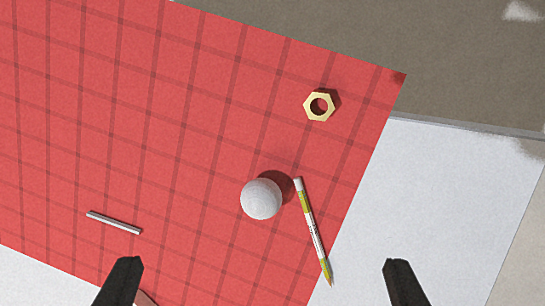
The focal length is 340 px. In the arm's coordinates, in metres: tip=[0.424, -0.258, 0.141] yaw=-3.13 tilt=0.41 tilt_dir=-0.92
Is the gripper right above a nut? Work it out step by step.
Nut: pixel (317, 114)
Spot straight below the gripper: (324, 116)
Gap right in the picture ~ -0.008 m
Gap up in the picture ~ 0.000 m
Picture right, in the arm's axes = (cos(yaw), sin(yaw)) = (cos(-3.13), sin(-3.13)) = (-1.000, -0.012)
Picture up, in the arm's axes = (-sin(yaw), cos(yaw)) = (0.012, -1.000)
Move = gap right * picture right + gap up * picture up = -0.008 * (-1.000, -0.012) + 0.000 * (0.012, -1.000) = (0.008, 0.000) m
New position = tip + move = (0.424, -0.258) + (0.008, 0.000) = (0.432, -0.258) m
Length of the move = sqrt(0.008**2 + 0.000**2) = 0.008 m
Lined up (within 0.02 m)? 0.008 < 0.02, so yes
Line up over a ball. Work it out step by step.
Ball: pixel (261, 198)
Spot straight below the gripper: (324, 116)
Gap right in the picture ~ -0.053 m
Gap up in the picture ~ -0.079 m
Picture right, in the arm's axes = (cos(yaw), sin(yaw)) = (cos(-3.13), sin(-3.13)) = (-1.000, -0.012)
Picture up, in the arm's axes = (-sin(yaw), cos(yaw)) = (0.012, -1.000)
Move = gap right * picture right + gap up * picture up = -0.053 * (-1.000, -0.012) + (-0.079) * (0.012, -1.000) = (0.052, 0.080) m
New position = tip + move = (0.424, -0.258) + (0.052, 0.080) = (0.476, -0.178) m
Length of the move = sqrt(0.052**2 + 0.080**2) = 0.095 m
Lined up to begin with (within 0.02 m)? 0.095 >= 0.02, so no
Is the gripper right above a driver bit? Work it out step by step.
Driver bit: pixel (114, 223)
Spot straight below the gripper: (324, 116)
Gap right in the picture ~ -0.253 m
Gap up in the picture ~ -0.163 m
Picture right, in the arm's axes = (cos(yaw), sin(yaw)) = (cos(-3.13), sin(-3.13)) = (-1.000, -0.012)
Picture up, in the arm's axes = (-sin(yaw), cos(yaw)) = (0.012, -1.000)
Move = gap right * picture right + gap up * picture up = -0.253 * (-1.000, -0.012) + (-0.163) * (0.012, -1.000) = (0.251, 0.166) m
New position = tip + move = (0.424, -0.258) + (0.251, 0.166) = (0.675, -0.092) m
Length of the move = sqrt(0.251**2 + 0.166**2) = 0.301 m
Lined up (within 0.02 m)? 0.301 >= 0.02, so no
